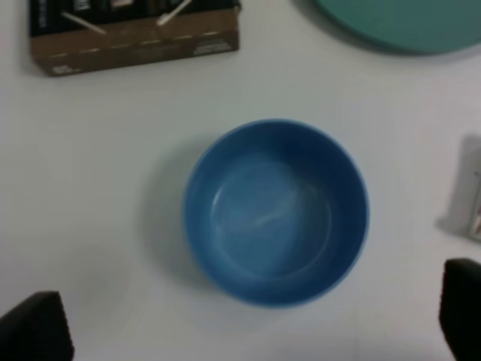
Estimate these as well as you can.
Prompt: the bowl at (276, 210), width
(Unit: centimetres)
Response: 11.3

